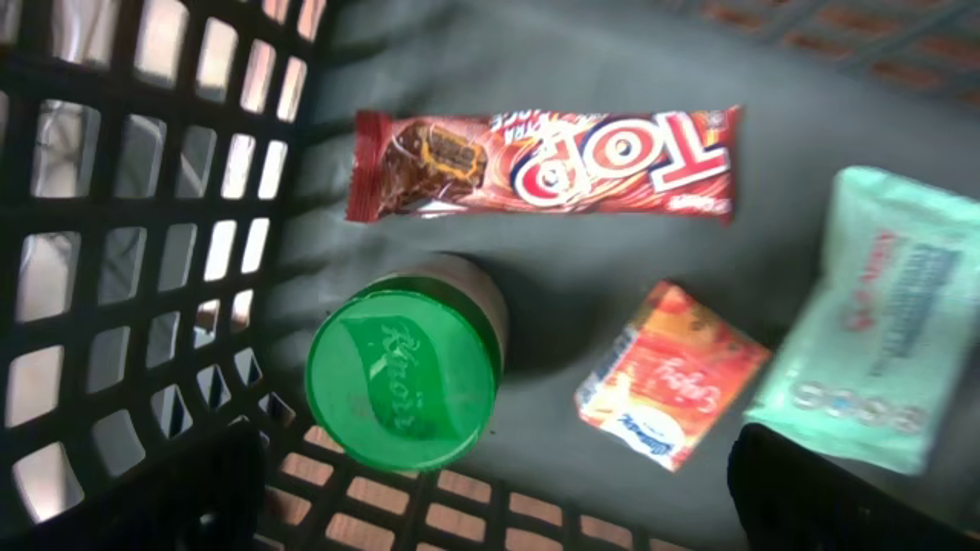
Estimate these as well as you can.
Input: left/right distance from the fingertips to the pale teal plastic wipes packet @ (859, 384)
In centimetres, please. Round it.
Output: 17 centimetres to the right
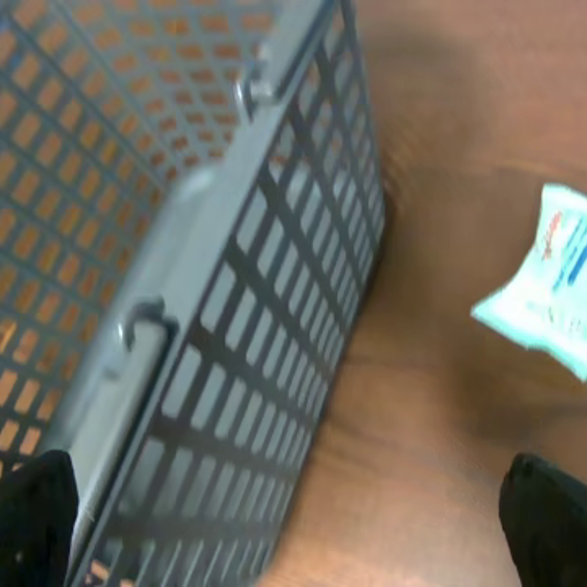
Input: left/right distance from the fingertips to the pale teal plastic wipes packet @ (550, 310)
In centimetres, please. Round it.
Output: 19 centimetres to the right
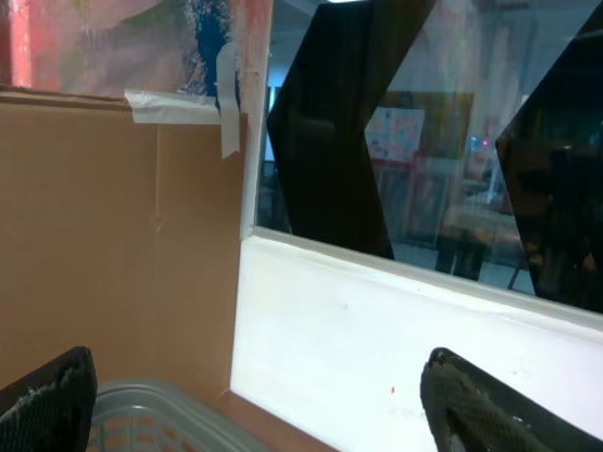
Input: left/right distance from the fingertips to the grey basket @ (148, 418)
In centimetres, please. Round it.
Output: 13 centimetres to the left
